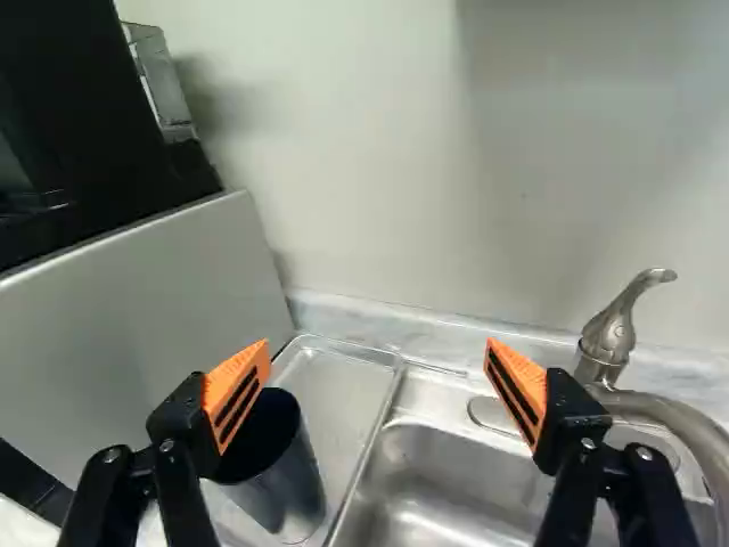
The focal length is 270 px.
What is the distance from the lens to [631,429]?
0.370 m

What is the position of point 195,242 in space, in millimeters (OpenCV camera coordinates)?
(-224, -52, 341)

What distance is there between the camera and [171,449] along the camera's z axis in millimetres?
101

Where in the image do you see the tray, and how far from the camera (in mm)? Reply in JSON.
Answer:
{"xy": [343, 393], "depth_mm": 466}

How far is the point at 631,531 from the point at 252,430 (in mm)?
301

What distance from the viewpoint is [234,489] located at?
8.31 inches

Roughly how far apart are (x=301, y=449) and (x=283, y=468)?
0.022m

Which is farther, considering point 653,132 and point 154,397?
point 154,397

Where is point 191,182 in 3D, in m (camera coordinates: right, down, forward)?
(-0.238, -0.132, 0.354)

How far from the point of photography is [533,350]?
0.427 m

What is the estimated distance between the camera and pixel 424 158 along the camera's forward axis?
36.7cm

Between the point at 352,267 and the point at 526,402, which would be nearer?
the point at 526,402

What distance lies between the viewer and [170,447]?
101mm

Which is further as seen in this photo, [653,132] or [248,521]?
[248,521]

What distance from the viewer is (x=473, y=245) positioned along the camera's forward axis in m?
0.404

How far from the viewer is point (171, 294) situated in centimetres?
32.1

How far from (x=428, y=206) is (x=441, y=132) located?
0.096 metres

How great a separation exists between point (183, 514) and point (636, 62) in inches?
17.92
